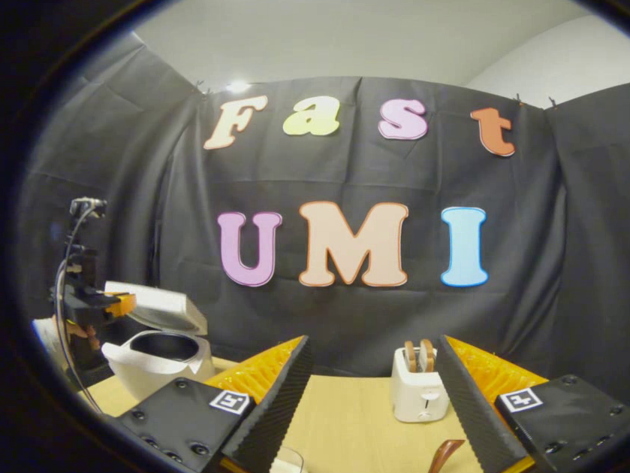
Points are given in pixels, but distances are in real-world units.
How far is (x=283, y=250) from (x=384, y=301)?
0.385 m

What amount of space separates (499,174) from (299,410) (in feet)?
3.638

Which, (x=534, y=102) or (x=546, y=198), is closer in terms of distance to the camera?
(x=546, y=198)

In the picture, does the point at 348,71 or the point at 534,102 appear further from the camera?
the point at 348,71

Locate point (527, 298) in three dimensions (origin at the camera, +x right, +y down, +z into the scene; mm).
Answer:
(720, 248, 566)

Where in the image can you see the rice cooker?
(155, 359)

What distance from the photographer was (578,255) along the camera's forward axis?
0.463 metres

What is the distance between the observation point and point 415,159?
0.778 metres

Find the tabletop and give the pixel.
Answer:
(354, 433)

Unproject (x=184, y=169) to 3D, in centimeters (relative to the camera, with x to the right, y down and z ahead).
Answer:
(-61.1, -33.2, 93.6)

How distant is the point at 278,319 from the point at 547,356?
3.453 ft

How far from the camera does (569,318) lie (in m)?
0.433

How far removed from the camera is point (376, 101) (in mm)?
853

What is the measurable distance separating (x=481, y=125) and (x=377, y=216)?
692 mm

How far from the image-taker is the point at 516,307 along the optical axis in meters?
0.581

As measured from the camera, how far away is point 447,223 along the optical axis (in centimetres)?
71.1

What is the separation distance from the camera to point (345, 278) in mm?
761

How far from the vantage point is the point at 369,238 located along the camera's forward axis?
2.506ft

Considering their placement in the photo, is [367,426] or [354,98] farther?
[354,98]
